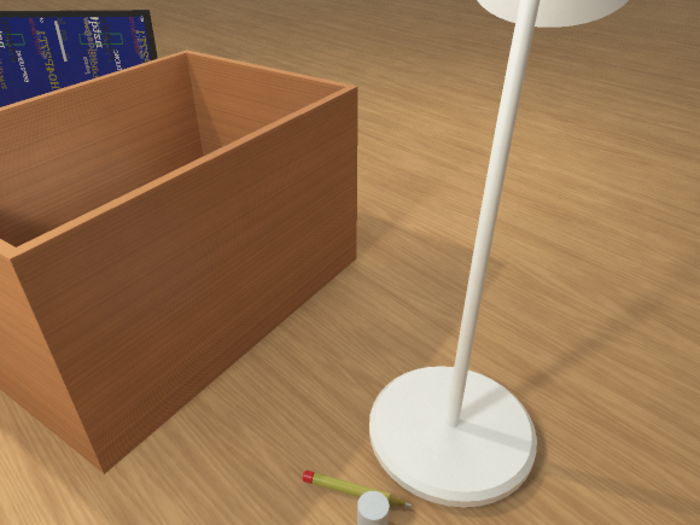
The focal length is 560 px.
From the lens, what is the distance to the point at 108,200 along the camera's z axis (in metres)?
0.673

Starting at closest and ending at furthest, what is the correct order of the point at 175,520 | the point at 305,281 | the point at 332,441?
1. the point at 175,520
2. the point at 332,441
3. the point at 305,281

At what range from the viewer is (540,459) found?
0.476m

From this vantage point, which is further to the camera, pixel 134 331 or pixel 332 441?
pixel 332 441

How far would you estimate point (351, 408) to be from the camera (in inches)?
20.46

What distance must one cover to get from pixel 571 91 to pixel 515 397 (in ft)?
3.046

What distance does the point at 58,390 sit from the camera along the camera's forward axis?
416mm

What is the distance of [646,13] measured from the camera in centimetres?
181.8

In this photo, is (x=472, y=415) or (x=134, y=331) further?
(x=472, y=415)

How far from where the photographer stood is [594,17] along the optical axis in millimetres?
495

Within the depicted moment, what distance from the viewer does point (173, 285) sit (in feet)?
1.501

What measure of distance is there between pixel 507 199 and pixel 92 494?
656 millimetres

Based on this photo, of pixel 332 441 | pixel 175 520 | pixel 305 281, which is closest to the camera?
pixel 175 520

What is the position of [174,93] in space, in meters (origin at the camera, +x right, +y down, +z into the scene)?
(-0.221, -0.212, 0.704)

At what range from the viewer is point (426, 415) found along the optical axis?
0.491 m

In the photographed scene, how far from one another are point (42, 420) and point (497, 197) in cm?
43.5

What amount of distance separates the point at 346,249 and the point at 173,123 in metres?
0.277

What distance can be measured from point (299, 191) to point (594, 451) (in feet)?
1.176

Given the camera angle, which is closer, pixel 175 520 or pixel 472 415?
pixel 175 520

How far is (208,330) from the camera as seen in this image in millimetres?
514

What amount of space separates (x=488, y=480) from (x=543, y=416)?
10.5cm

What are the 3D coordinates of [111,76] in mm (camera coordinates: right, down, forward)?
(-267, -208, 625)

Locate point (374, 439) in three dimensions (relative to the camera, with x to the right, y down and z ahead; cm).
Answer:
(2.1, 15.0, 47.4)
